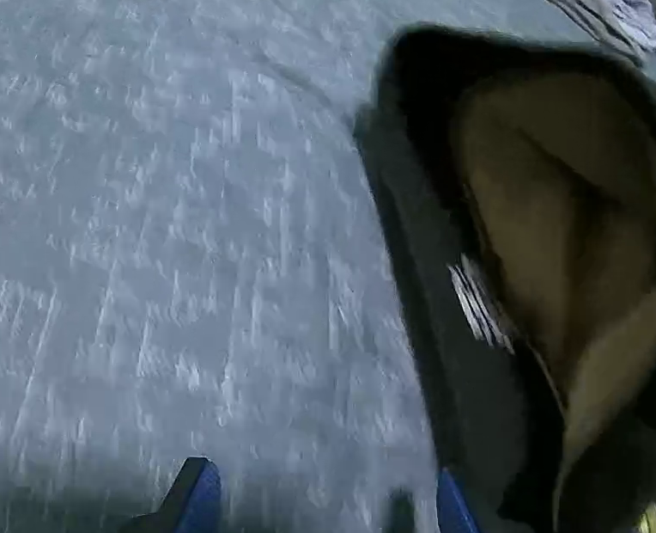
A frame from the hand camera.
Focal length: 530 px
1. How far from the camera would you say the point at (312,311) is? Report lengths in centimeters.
Approximately 15.2 cm.
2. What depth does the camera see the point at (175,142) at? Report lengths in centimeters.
That's 16.8 cm.
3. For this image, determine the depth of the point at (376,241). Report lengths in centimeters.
It's roughly 17.6 cm from the lens.
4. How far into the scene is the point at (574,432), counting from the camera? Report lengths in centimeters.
About 12.5 cm.
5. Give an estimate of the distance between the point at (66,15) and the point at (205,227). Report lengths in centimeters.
~12.7 cm
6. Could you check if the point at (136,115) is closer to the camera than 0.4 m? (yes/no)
yes
